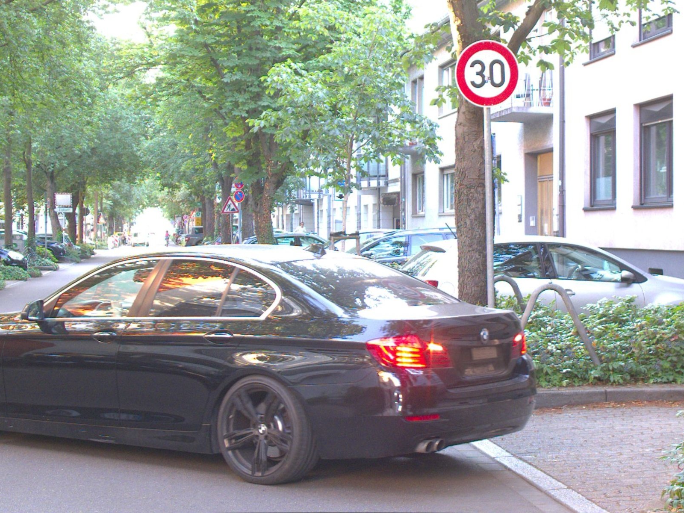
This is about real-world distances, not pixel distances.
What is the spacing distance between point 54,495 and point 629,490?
3.38 metres

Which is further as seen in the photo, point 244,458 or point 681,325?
point 681,325

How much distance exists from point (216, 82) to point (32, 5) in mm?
8678

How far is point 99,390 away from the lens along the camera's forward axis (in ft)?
31.7

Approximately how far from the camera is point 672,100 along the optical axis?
26.2 m

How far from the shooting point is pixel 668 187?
1087 inches

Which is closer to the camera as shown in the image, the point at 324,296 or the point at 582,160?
the point at 324,296

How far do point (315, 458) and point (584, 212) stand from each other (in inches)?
932

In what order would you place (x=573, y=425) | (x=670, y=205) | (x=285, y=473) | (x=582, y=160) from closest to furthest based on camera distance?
(x=285, y=473)
(x=573, y=425)
(x=670, y=205)
(x=582, y=160)

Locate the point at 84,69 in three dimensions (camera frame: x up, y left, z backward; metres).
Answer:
(5.29, 7.35, -41.74)

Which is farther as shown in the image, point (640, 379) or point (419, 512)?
point (640, 379)

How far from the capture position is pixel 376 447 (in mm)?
8422

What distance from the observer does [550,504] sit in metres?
8.53

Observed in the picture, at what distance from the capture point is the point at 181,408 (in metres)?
9.04

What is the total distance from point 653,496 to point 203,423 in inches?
107

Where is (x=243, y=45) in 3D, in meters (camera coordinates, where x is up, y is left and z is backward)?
(5.52, 2.61, -38.47)

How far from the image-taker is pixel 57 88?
140 ft

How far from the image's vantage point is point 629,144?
28329 mm

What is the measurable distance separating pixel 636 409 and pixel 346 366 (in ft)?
15.1

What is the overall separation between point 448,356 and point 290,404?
3.14 ft

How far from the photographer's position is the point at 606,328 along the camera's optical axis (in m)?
13.5

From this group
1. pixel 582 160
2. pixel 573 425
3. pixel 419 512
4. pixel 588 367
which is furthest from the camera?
pixel 582 160

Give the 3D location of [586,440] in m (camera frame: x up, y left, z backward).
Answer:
(-1.36, -1.82, -10.91)
